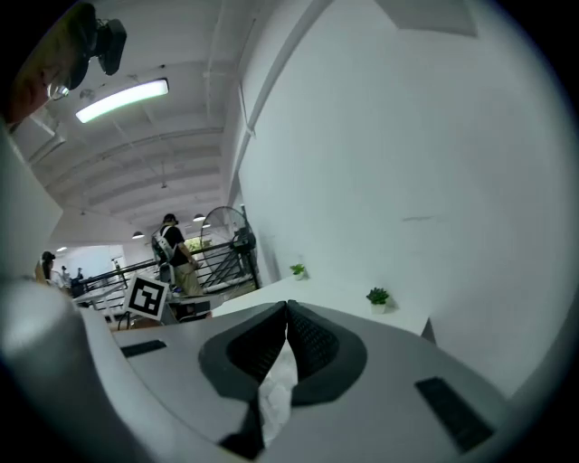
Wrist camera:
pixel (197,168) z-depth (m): 3.556
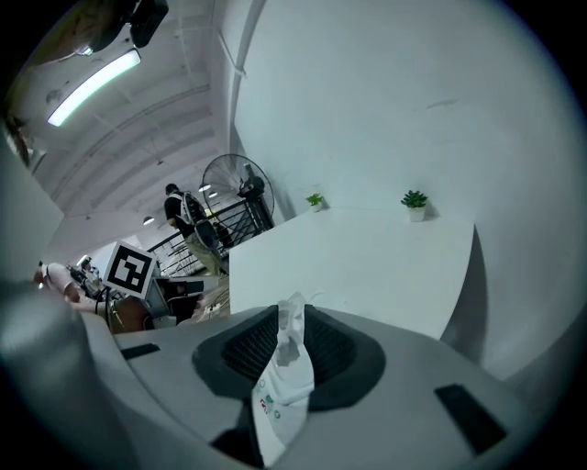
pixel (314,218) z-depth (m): 0.685
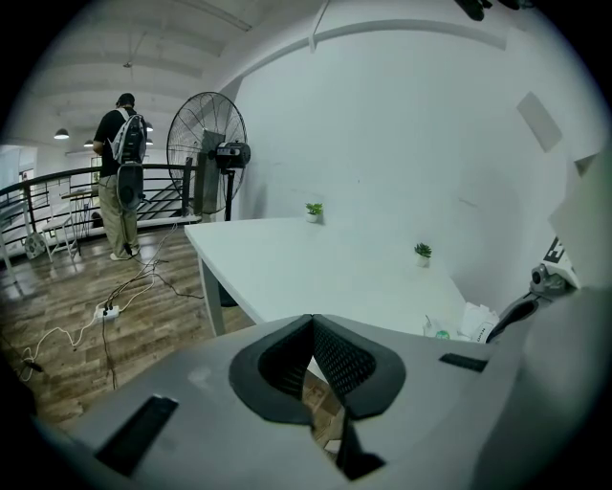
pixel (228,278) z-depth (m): 0.211
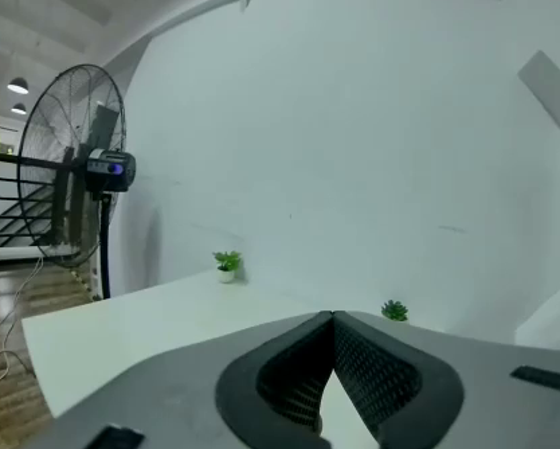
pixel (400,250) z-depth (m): 0.475
